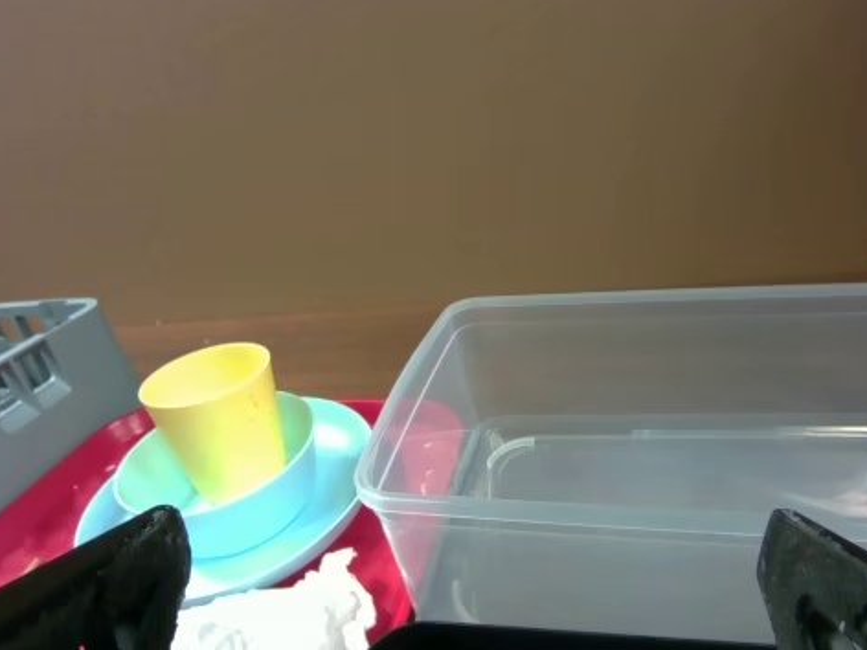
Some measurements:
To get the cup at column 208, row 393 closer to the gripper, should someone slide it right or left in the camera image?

Right

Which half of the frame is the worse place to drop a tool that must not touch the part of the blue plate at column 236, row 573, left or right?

Left

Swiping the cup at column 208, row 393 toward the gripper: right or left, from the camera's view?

Right

